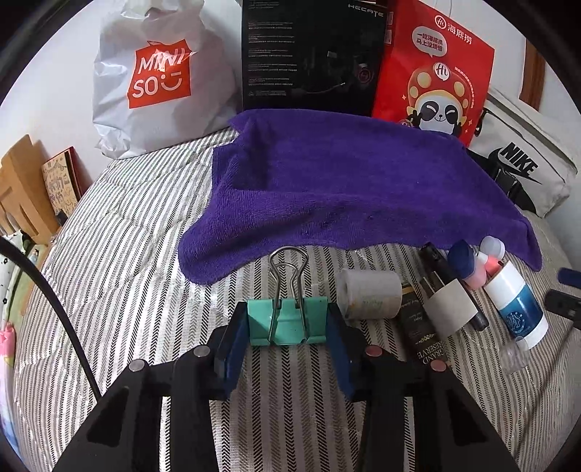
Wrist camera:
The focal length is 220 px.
The Miniso bag @ (156, 83) is at a depth of 17.1 cm.
From the lens, the green binder clip @ (287, 321) is about 10.9 cm away.
The estimated depth of the white roll @ (369, 293) from the camera is 10.7 cm.
Judging by eye, the dark labelled bottle @ (421, 333) is 10.7 cm from the camera.
Point (308, 211) is at a depth of 13.5 cm.
Seen from the camera, the purple towel @ (345, 188) lies at a depth of 19.6 cm.
